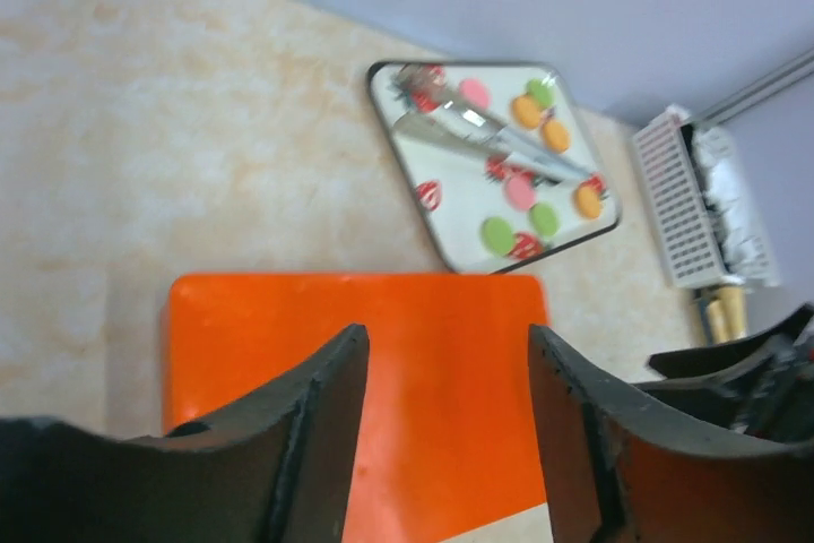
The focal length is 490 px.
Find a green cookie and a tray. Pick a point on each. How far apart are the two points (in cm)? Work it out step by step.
Green cookie: at (496, 231), depth ~ 56.7 cm
Tray: at (457, 181), depth ~ 56.0 cm
Gap in the image plane ~ 7.3 cm
Depth gap = 56.7 - 56.0 = 0.7 cm
Distance = sqrt(gap in the image plane**2 + depth gap**2) = sqrt(7.3**2 + 0.7**2) = 7.3 cm
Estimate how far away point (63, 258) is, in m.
0.33
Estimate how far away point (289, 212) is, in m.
0.43
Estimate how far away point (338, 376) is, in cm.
10.6
